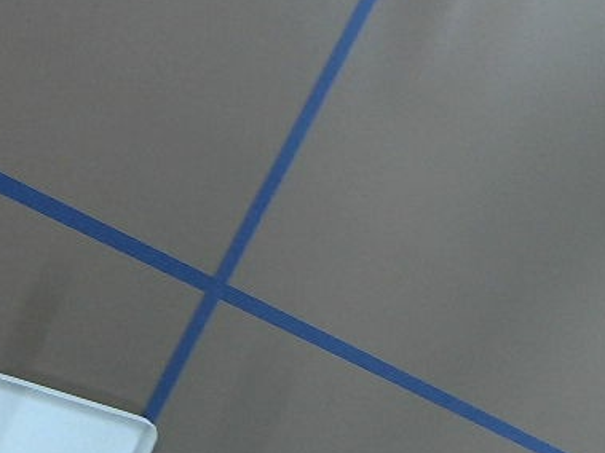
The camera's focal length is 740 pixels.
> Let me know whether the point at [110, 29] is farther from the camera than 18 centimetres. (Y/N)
Y
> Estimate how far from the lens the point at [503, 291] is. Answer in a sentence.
The point at [503, 291] is at a depth of 55.5 centimetres.
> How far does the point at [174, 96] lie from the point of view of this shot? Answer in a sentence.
The point at [174, 96] is at a depth of 42.5 centimetres.
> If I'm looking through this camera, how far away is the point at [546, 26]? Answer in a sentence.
The distance between the lens and the point at [546, 26] is 54.3 centimetres.
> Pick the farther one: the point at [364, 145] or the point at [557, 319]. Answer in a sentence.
Comparing the point at [557, 319] and the point at [364, 145], the more distant object is the point at [557, 319].
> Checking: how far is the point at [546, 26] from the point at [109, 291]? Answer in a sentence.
In the real scene, the point at [546, 26] and the point at [109, 291] are separated by 36.1 centimetres, point to point.
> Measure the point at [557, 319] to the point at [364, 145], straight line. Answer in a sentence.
The distance separating the point at [557, 319] and the point at [364, 145] is roughly 22.3 centimetres.
